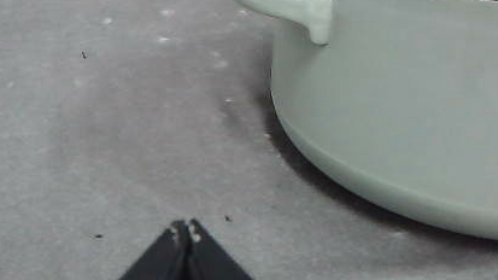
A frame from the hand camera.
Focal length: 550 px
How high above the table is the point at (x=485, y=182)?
~5.2 centimeters

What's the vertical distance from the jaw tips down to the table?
~12.0 centimeters

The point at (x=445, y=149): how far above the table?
~6.5 centimeters

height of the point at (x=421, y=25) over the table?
~11.9 centimeters

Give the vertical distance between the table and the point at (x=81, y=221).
~0.0 centimeters

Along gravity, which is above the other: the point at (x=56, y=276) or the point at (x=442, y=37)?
the point at (x=442, y=37)

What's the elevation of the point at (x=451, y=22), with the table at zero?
~12.3 centimeters

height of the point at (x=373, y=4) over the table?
~12.3 centimeters

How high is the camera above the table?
~21.4 centimeters

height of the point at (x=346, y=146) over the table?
~4.7 centimeters

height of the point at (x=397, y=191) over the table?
~3.3 centimeters

